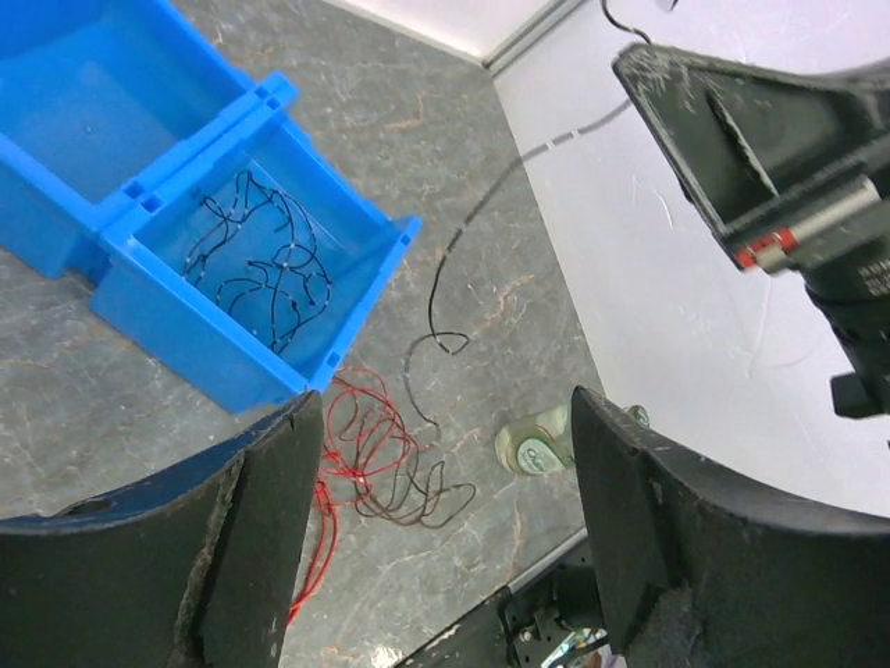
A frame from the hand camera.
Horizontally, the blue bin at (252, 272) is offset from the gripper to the left.
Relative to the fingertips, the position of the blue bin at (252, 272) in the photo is higher.
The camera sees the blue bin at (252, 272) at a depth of 0.461 m.
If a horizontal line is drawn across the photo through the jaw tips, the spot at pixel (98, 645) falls below it.
